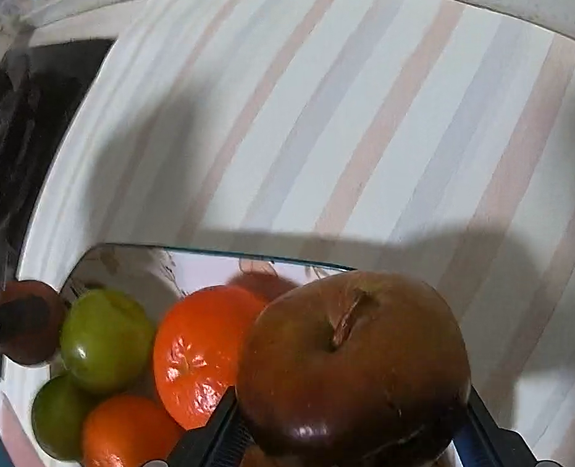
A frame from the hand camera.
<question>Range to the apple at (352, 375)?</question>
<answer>Looking through the camera, the apple at (352, 375) is about 75 mm away.</answer>
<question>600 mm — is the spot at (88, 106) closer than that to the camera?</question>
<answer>yes</answer>
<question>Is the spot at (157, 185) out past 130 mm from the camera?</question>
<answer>yes</answer>
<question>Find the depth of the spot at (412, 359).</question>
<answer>The camera is separated from the spot at (412, 359) by 76 mm.</answer>
